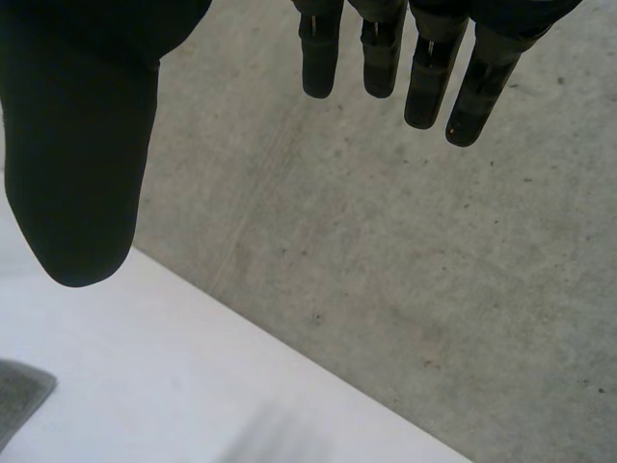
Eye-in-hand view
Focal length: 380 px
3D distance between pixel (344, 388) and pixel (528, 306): 328 mm
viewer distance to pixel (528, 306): 590 mm
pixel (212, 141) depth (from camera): 726 mm
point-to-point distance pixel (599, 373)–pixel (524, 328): 119 mm
